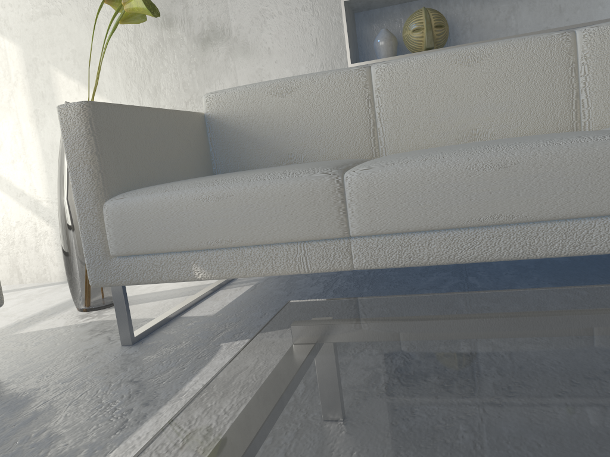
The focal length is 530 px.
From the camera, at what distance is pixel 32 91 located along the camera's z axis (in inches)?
86.4

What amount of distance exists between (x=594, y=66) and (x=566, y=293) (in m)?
1.05

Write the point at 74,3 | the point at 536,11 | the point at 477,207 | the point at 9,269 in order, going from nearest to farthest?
the point at 477,207 < the point at 536,11 < the point at 74,3 < the point at 9,269

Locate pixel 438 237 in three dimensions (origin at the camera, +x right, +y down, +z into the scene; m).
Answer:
(0.26, 0.02, 1.04)

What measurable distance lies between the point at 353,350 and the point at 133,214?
79cm

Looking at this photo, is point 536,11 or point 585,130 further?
point 536,11

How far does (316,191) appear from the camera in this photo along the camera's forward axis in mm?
1074

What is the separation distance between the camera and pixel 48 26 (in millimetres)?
2125

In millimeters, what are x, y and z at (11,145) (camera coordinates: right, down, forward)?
(-1261, -356, 2265)

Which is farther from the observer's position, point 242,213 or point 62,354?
point 62,354

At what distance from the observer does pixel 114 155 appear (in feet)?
4.18

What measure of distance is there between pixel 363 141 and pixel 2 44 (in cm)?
162

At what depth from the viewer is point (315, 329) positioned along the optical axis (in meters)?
0.64

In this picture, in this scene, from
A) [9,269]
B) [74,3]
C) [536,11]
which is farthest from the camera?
[9,269]

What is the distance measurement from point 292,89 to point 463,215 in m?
0.85

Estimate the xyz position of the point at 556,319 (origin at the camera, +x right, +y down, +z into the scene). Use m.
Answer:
(0.27, 0.10, 0.57)

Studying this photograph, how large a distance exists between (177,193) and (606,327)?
88 centimetres

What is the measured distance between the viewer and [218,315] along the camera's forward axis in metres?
1.45

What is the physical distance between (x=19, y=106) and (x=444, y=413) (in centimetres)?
233

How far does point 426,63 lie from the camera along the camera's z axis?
1.55m

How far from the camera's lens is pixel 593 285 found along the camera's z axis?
0.67m

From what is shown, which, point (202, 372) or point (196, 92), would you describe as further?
point (196, 92)

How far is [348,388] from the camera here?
0.47 m
